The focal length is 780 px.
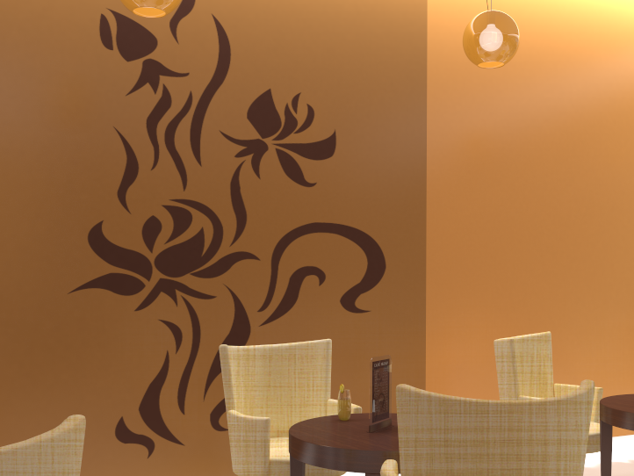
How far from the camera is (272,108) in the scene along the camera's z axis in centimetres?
502

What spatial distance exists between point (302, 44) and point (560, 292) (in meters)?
2.72

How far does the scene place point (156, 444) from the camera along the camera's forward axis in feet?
15.1

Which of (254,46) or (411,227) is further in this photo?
(411,227)

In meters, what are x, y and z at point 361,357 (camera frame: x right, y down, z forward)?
(0.30, 0.80, 5.21)

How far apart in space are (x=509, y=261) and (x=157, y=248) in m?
2.63

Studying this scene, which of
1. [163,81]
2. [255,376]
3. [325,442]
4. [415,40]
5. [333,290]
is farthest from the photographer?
[415,40]

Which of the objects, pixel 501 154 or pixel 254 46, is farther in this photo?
pixel 501 154

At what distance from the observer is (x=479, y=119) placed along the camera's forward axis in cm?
570

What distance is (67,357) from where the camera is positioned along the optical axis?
14.5 feet

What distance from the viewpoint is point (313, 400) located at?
175 inches

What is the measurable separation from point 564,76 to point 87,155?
366 centimetres

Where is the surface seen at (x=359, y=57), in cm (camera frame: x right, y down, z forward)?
(29, -121, 530)

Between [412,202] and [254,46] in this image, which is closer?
[254,46]

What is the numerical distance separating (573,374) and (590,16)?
283cm

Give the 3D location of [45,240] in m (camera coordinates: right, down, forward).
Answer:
(-1.52, 0.01, 4.40)

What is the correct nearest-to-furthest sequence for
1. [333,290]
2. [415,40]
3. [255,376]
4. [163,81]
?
1. [255,376]
2. [163,81]
3. [333,290]
4. [415,40]

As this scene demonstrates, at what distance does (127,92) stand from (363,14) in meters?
1.71

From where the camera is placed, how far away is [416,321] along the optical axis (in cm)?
540

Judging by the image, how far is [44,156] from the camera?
4.43 metres

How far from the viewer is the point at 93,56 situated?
457cm

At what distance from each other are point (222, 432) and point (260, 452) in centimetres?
101

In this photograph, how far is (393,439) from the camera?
3308mm
